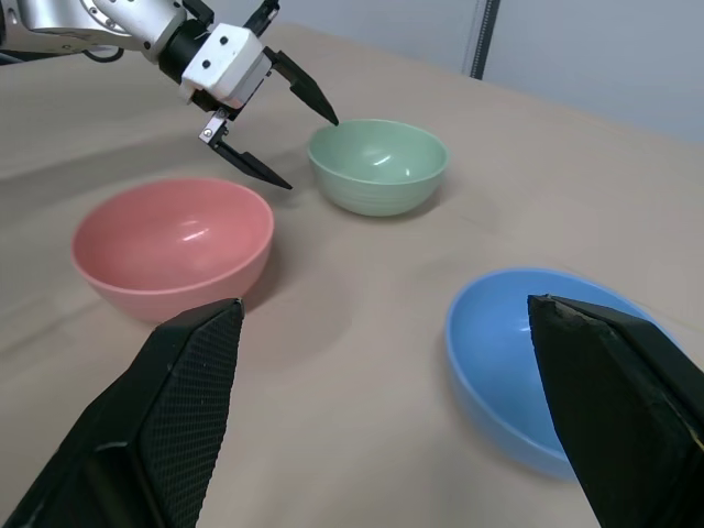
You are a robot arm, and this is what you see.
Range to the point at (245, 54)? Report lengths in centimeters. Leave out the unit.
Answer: 30.7
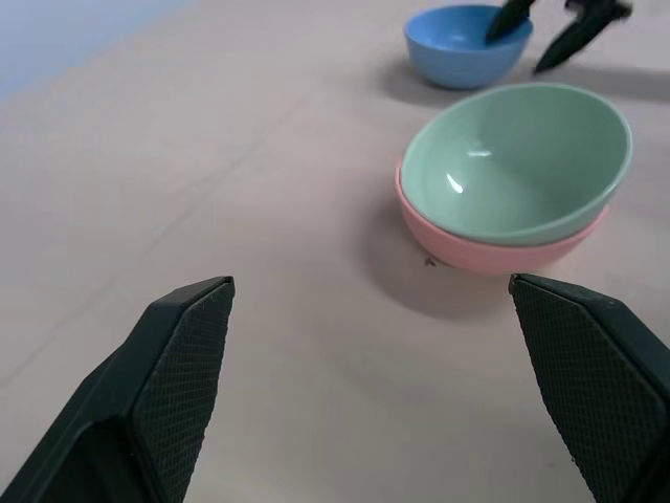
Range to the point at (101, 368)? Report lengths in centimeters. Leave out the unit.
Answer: 6.3
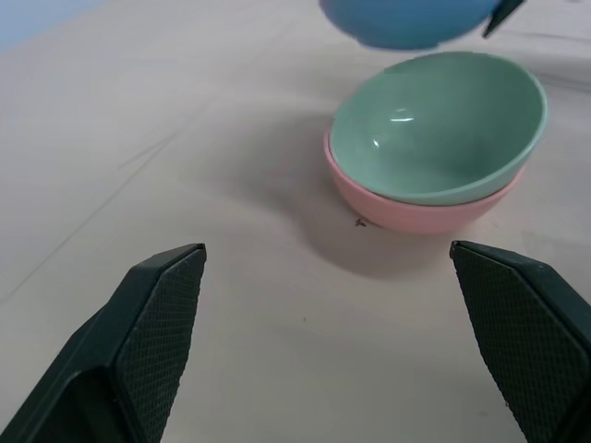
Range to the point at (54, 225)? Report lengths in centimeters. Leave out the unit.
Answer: 29.2
